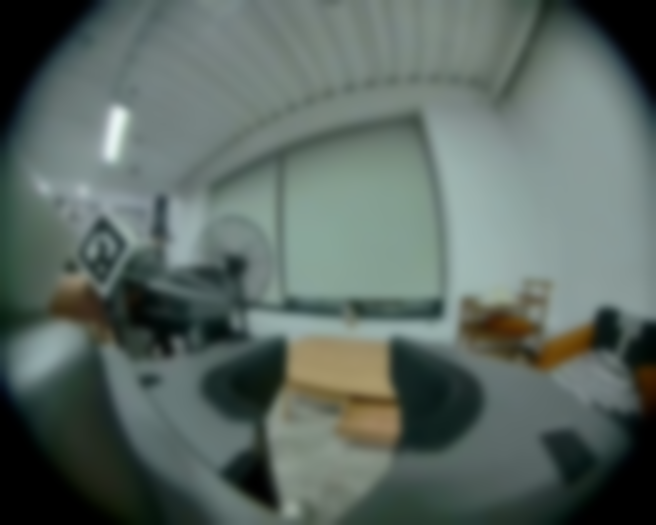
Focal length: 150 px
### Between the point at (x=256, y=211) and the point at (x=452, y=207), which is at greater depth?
It's the point at (x=256, y=211).

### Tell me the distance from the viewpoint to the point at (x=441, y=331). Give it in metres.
Roughly 1.15 meters.

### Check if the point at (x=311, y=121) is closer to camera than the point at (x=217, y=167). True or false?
True

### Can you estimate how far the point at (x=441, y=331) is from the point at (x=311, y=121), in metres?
I'd say 2.66 meters.

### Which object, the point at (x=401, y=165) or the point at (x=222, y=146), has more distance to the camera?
I think the point at (x=222, y=146).

